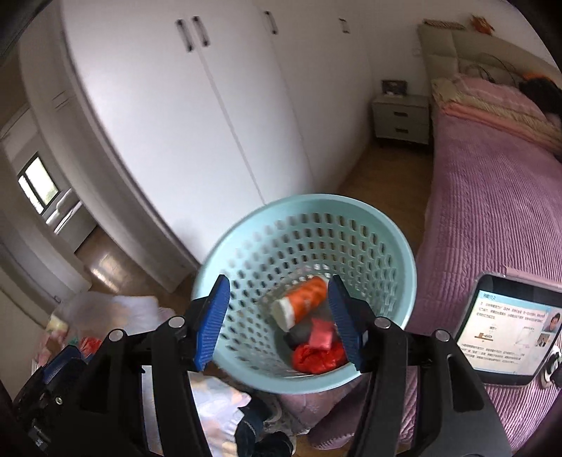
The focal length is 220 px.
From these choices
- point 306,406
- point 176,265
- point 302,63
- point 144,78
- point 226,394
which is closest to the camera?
point 226,394

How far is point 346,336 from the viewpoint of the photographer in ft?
0.264

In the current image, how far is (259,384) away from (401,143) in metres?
1.961

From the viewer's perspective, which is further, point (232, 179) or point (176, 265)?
point (176, 265)

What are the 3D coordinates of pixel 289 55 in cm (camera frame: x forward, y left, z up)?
(71.7, -3.8, 75.9)

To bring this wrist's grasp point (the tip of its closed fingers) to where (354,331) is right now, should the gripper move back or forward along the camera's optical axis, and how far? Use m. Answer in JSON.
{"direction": "back", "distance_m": 0.056}

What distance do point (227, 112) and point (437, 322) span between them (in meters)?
0.762

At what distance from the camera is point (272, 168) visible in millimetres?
840

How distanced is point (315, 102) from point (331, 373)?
1.115 metres

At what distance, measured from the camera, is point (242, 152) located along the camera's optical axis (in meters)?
0.695

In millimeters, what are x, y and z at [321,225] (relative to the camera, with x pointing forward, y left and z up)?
(331, -63, 6)

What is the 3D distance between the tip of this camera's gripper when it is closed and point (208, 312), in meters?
0.055

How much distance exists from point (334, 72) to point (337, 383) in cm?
139.8

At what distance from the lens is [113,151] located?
373 mm

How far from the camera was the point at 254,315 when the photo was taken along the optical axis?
328 mm

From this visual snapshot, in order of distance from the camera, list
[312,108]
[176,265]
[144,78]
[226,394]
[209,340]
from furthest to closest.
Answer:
[176,265]
[312,108]
[144,78]
[226,394]
[209,340]

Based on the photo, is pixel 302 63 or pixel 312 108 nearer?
pixel 302 63

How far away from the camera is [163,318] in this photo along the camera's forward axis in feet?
1.075

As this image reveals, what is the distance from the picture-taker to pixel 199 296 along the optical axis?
0.249 m

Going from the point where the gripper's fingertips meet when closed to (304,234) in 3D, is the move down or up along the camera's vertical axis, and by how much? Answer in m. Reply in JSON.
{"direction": "up", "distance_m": 0.028}

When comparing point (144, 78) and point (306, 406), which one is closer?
point (306, 406)

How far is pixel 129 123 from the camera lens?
0.370m

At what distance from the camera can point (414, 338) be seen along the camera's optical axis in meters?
0.066

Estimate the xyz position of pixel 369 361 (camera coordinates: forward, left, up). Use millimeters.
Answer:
(61, -31, -47)

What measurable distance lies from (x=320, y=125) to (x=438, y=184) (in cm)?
71.0

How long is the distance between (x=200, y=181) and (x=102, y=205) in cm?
64.8

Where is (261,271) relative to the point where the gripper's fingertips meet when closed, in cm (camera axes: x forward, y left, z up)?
(22.0, 3.3, -3.3)
